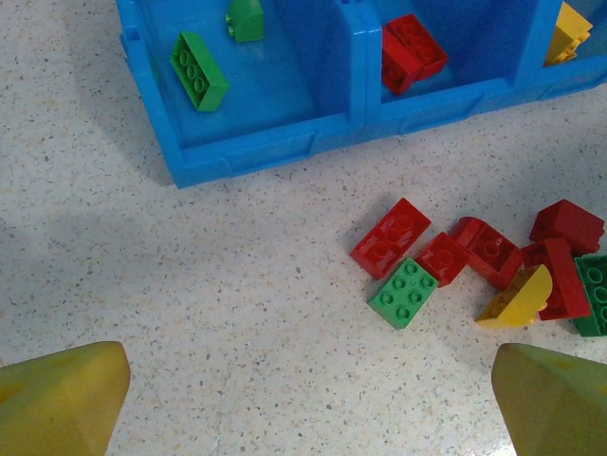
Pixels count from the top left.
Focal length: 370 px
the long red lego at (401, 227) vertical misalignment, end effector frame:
0.064 m down
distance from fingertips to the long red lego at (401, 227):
0.224 m
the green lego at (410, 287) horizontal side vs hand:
Right
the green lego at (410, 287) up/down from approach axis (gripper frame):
0.099 m down
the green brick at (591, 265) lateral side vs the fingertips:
Right
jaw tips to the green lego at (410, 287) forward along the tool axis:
0.168 m
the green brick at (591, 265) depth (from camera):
0.317 m
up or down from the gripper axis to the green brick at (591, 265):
Down
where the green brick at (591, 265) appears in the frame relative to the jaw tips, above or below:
Above
